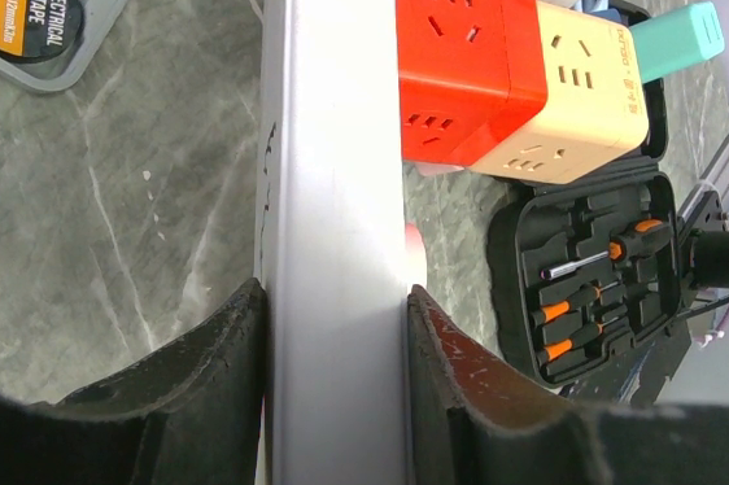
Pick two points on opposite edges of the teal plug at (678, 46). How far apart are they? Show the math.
Actual size ≈ 2.5 cm
Edges: (667, 14), (686, 66)
Size in the image = √((686 - 667)² + (66 - 14)²) = 55 px
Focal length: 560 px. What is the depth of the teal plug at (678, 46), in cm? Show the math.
Depth = focal length · actual size / size in the image = 560 · 2.5 / 55 = 25.5 cm
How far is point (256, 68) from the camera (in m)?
0.300
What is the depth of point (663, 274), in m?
0.530
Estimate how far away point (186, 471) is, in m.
0.069
